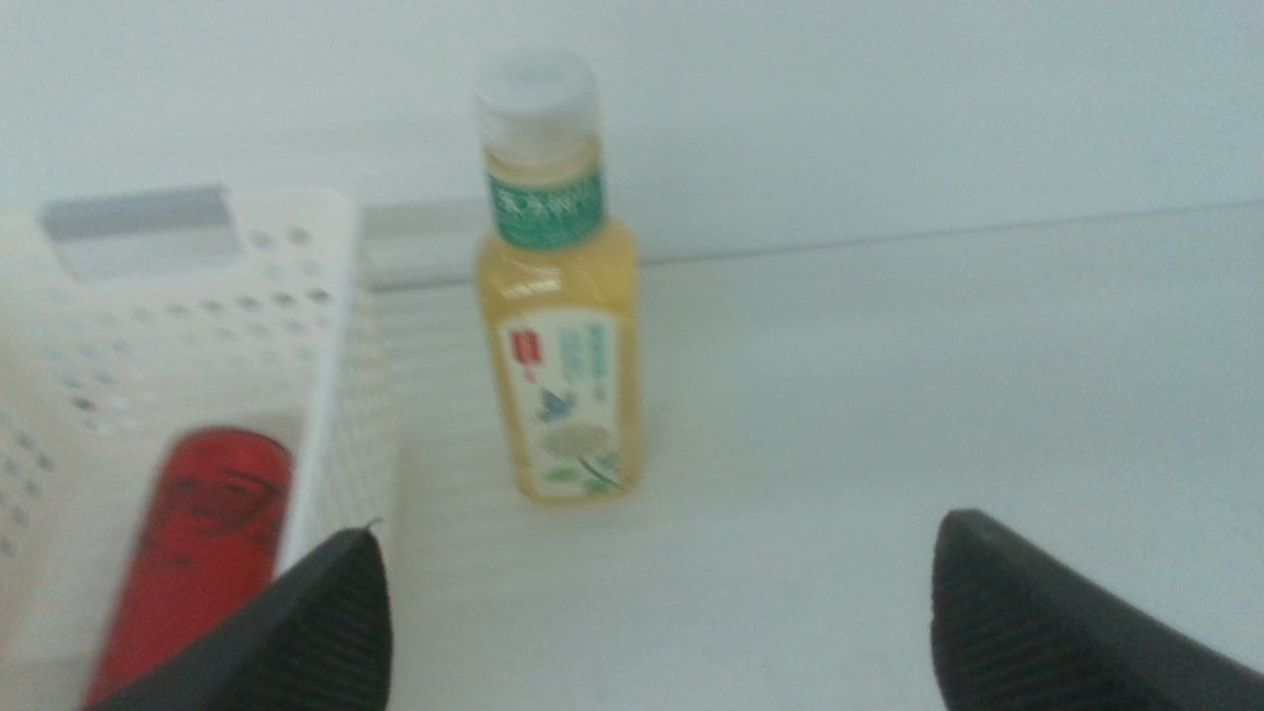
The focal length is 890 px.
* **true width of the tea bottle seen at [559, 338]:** 5.7 cm
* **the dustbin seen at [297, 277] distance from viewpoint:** 37.3 cm
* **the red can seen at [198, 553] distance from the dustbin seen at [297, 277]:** 11.6 cm
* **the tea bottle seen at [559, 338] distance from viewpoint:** 32.1 cm
